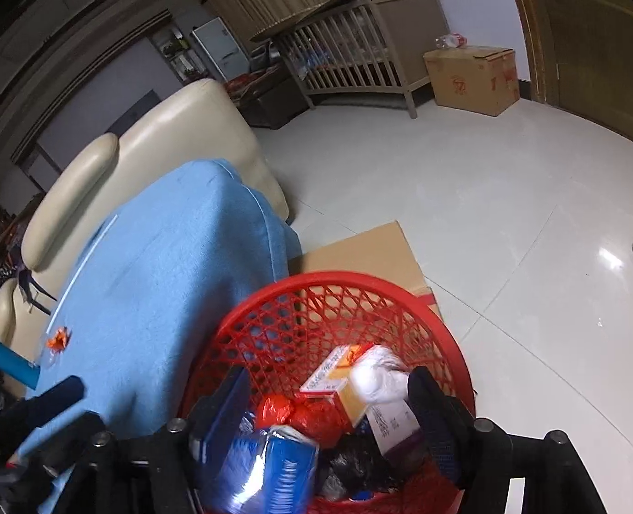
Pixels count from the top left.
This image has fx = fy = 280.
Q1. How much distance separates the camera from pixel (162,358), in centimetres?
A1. Around 19.7 cm.

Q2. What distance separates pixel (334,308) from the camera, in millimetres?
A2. Around 256 mm.

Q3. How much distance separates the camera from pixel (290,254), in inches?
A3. Around 16.9 in.

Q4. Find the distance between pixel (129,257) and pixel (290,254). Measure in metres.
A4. Around 0.268 m.

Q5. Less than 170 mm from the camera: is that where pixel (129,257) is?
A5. No.

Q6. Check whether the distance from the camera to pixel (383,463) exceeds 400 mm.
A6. No.

